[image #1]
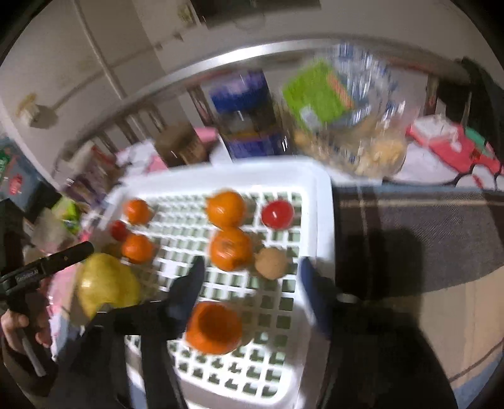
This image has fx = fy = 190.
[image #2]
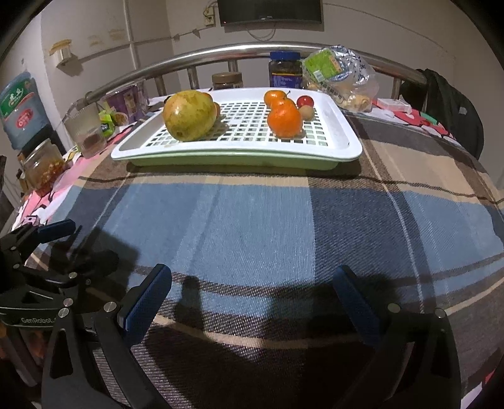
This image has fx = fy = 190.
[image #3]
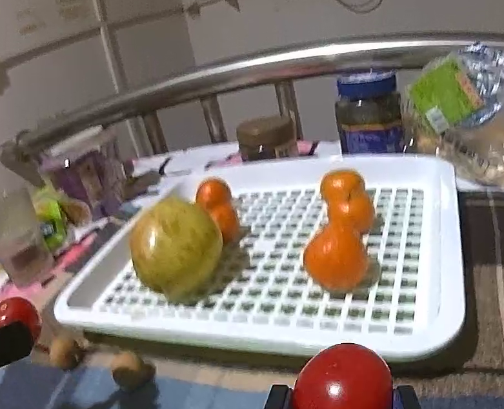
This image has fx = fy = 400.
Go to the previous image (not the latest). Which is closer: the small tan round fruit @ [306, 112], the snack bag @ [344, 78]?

The closer one is the small tan round fruit.

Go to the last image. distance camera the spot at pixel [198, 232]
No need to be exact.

The depth is 11 inches.

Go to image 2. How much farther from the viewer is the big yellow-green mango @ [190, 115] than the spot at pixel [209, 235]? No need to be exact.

Close to 2 inches.

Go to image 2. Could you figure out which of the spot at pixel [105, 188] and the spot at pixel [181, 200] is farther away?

The spot at pixel [105, 188] is the more distant one.

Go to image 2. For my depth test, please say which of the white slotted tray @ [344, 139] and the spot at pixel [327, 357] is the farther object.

My answer is the white slotted tray @ [344, 139].

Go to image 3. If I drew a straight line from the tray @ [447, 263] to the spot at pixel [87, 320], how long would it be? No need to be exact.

My estimate is 10 inches.

